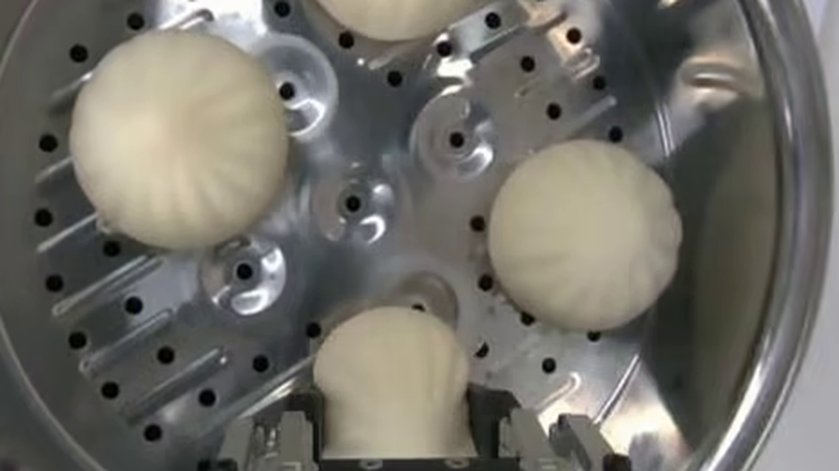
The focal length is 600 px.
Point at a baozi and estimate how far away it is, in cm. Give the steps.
Location: (394, 379)
Endpoints: (322, 389), (468, 378)
Apparent size = sqrt((468 - 322)**2 + (389 - 378)**2) = 146 px
Physical size ~ 5.6 cm
Distance from the camera = focal length * physical size / apparent size = 600 * 5.6 / 146 = 23.0 cm
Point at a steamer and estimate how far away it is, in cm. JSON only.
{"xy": [151, 348], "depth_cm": 23.3}
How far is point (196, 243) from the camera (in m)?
0.207
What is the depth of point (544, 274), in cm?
22.0
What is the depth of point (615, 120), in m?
0.241
